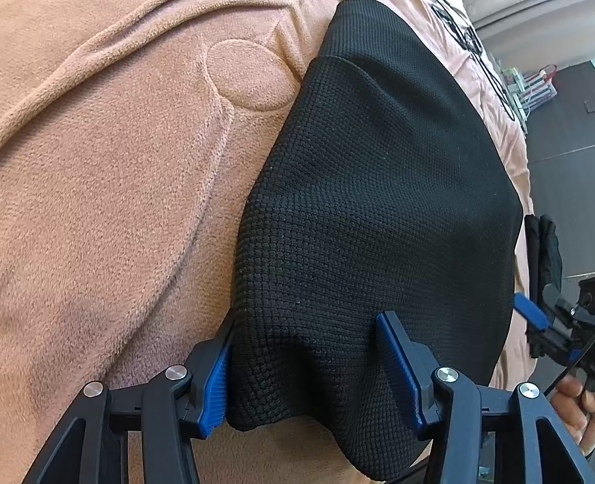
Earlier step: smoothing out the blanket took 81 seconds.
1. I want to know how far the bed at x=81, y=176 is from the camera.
Approximately 0.082 metres.
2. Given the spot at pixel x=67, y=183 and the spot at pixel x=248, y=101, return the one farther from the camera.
The more distant is the spot at pixel x=248, y=101.
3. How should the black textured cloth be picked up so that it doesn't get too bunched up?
Pinch it gently near an edge, lift it slowly and smooth it out as you lay it down.
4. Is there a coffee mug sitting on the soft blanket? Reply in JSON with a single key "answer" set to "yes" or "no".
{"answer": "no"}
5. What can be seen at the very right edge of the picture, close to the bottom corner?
Part of a person's hand is visible there.
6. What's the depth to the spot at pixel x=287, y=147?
That's 0.115 metres.
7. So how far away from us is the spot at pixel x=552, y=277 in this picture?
It's about 0.447 metres away.
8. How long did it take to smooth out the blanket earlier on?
Smoothing out the blanket took 81 seconds.
